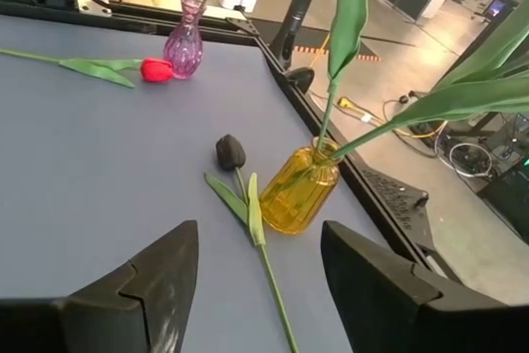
What's the distance to the yellow vase seen at (301,185) from the camera position? Tell me briefly.
Around 0.341 meters.
Give your best guess for how wide the yellow vase seen at (301,185) is. Tell me briefly.
The yellow vase seen at (301,185): about 0.056 meters.
Give your best guess for how wide the black tulip seen at (230,153) is. Tell me briefly.
About 0.034 meters across.
What's the physical length of the yellow vase seen at (301,185)? Tell me briefly.
Maybe 0.118 meters.
Between the red tulip seen at (157,73) and the black tulip seen at (230,153), which is nearer the lens? Tell me briefly.
The black tulip, I think.
